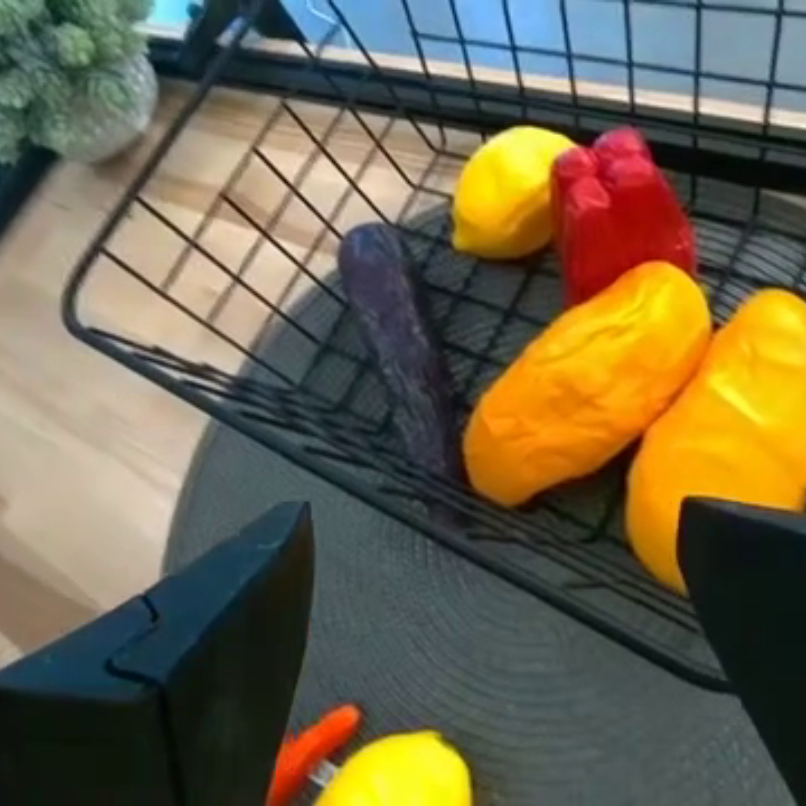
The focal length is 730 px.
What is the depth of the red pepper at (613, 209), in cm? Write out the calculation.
Actual span ~ 5.2 cm
Edge pixels: (595, 142), (629, 267)
Apparent span = sqrt((629 - 595)**2 + (267 - 142)**2) = 130 px
Distance from the camera = focal length * actual span / apparent span = 730 * 5.2 / 130 = 29.2 cm
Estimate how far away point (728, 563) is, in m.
0.09
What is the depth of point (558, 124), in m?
0.37
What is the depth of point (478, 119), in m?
0.40
